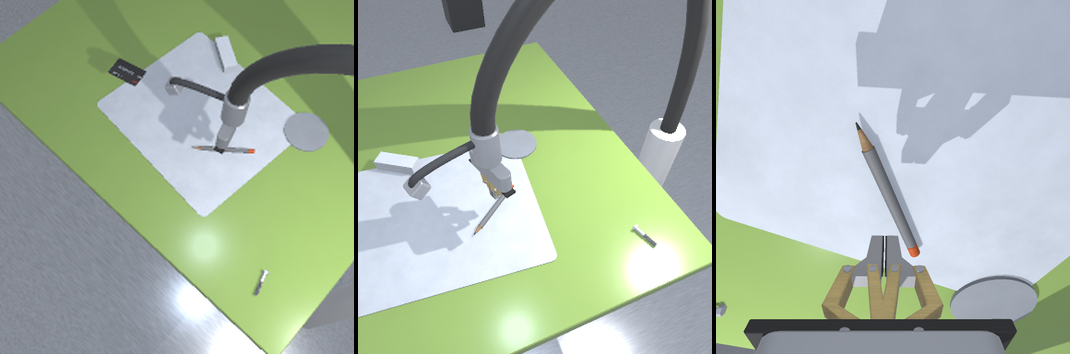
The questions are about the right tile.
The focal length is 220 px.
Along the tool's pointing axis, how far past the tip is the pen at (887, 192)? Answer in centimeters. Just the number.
3.9
